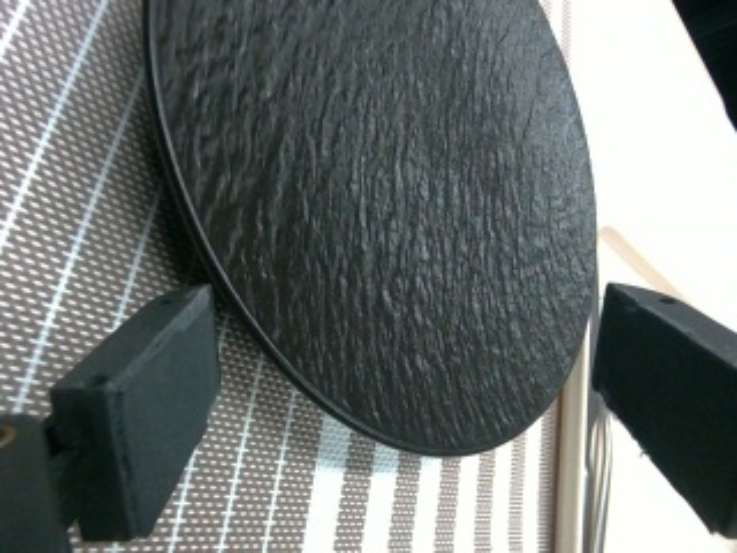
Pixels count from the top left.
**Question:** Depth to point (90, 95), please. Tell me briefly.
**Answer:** Approximately 11.2 cm.

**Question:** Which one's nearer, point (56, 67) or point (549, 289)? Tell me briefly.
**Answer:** Point (56, 67), I think.

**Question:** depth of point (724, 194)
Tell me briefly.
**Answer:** Looks like 54.8 cm.

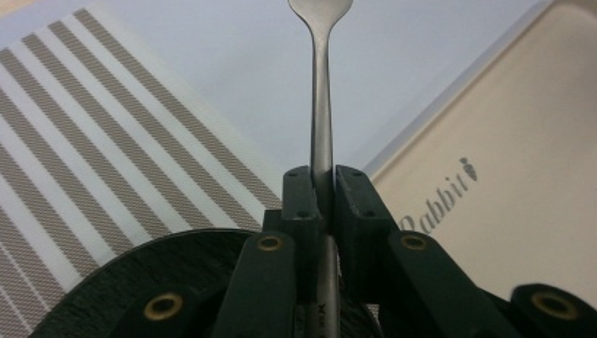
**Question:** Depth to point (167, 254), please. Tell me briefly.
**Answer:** Approximately 18.5 cm.

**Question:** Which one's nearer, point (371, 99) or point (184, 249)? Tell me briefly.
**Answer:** Point (184, 249), I think.

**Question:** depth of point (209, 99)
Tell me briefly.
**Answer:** Looks like 25.5 cm.

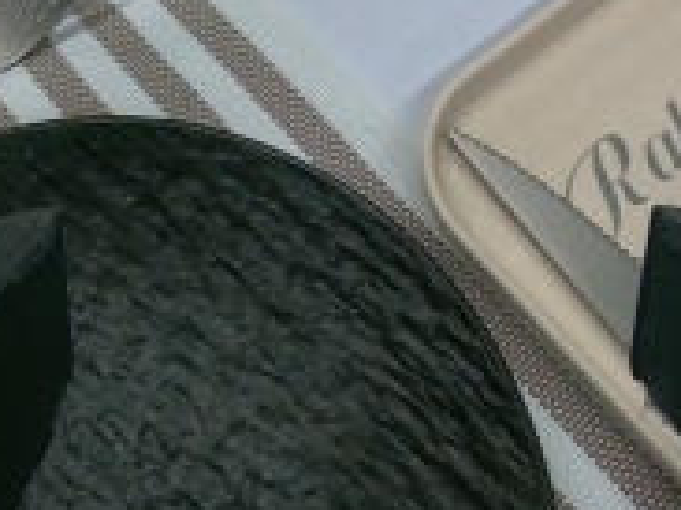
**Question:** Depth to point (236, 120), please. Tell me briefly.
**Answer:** Approximately 23.3 cm.

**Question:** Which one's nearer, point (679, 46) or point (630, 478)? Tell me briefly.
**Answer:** Point (630, 478), I think.

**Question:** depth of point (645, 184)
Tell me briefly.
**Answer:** Looks like 22.6 cm.

